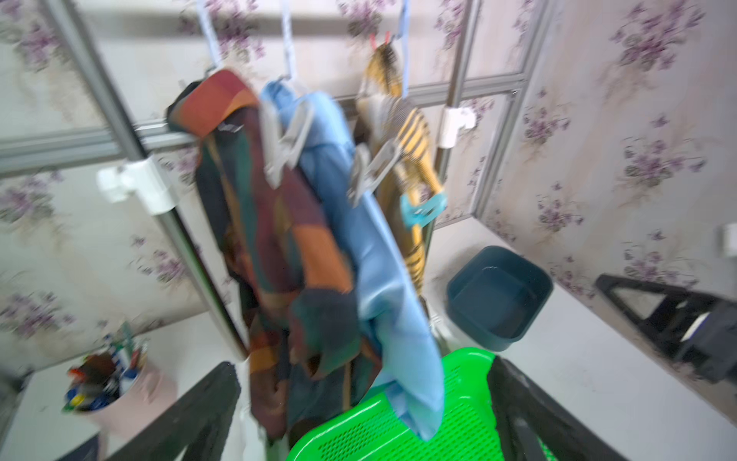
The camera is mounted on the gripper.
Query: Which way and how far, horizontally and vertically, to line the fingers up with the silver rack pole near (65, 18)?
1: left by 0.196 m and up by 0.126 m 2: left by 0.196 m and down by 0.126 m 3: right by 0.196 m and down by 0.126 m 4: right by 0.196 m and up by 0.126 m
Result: 1
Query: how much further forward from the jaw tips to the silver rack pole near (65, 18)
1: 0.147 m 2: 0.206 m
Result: 1
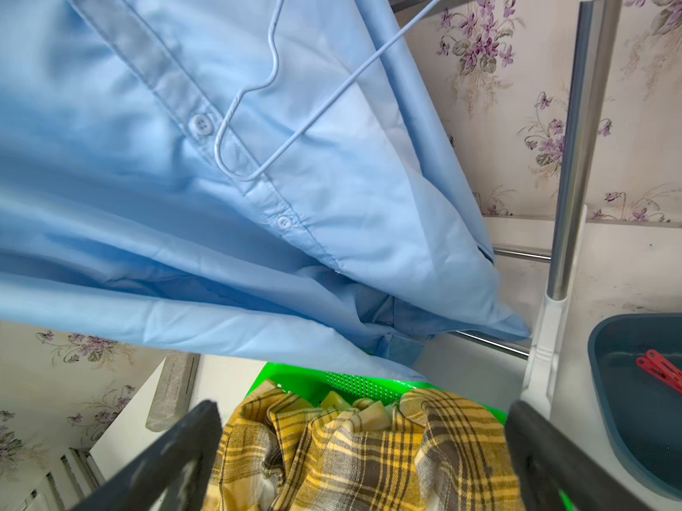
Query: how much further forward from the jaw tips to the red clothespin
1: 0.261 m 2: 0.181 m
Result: 2
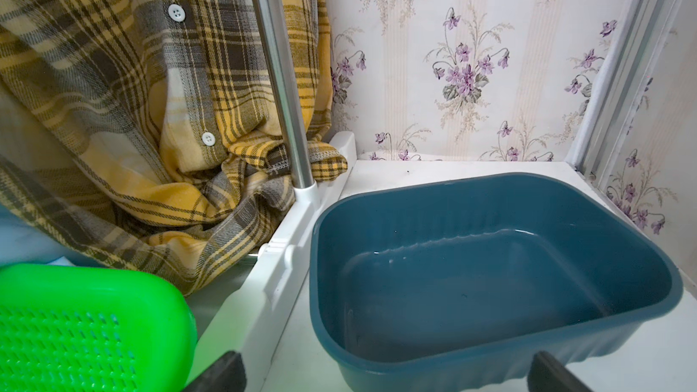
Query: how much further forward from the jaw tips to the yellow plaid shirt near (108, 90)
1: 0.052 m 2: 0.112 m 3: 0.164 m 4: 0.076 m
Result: 3
